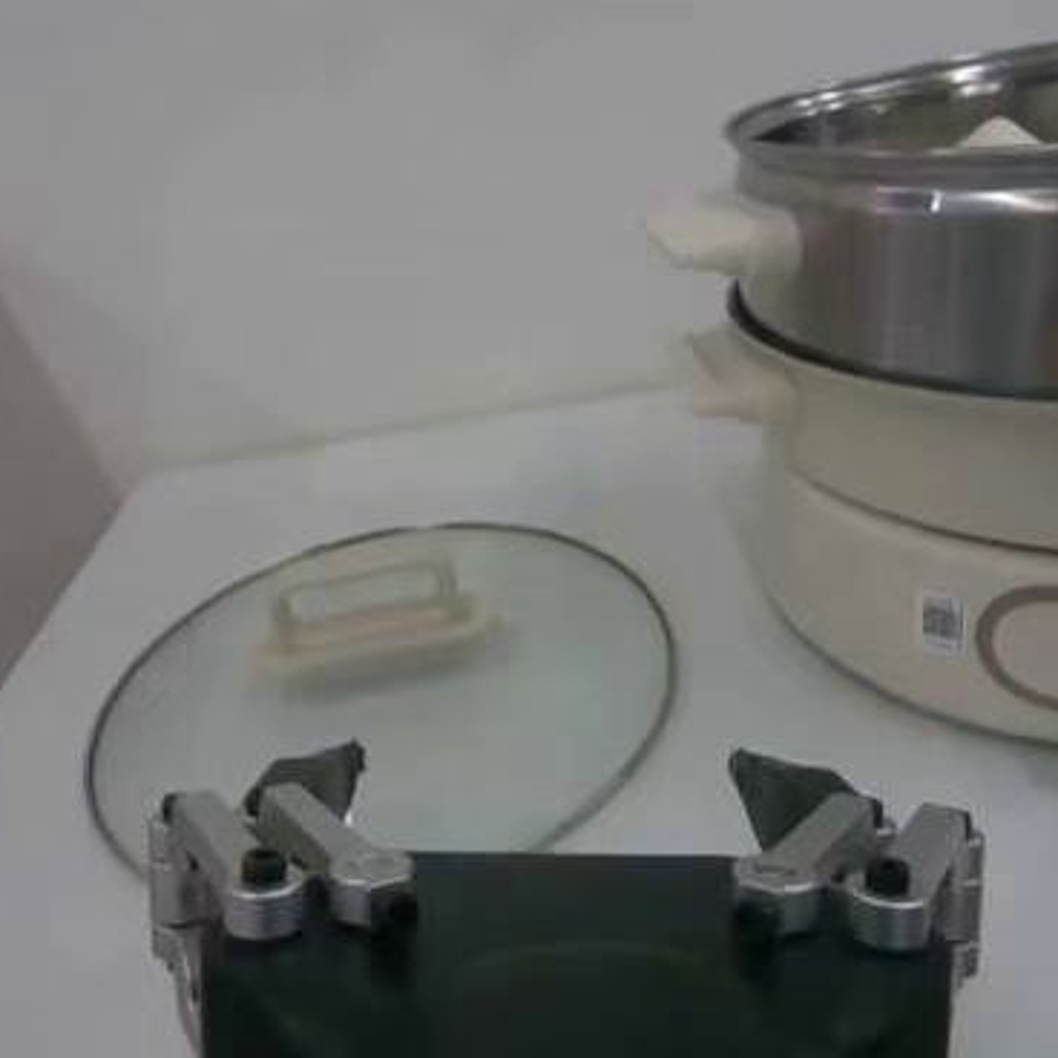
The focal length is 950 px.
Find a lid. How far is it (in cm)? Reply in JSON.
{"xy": [461, 645], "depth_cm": 47.3}
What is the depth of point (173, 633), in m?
0.518
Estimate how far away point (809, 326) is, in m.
0.345
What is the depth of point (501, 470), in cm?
63.7
